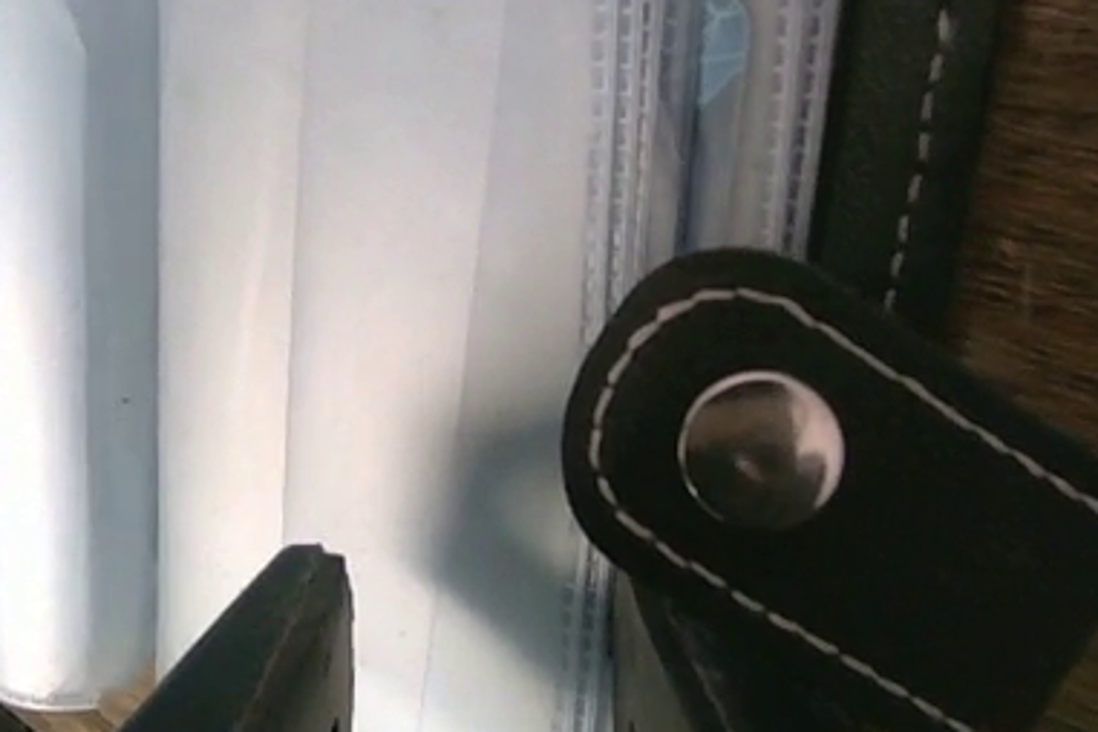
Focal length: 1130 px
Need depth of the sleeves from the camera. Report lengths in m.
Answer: 0.100
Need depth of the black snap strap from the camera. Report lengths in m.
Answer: 0.069
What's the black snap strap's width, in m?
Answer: 0.022
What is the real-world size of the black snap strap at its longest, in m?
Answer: 0.034
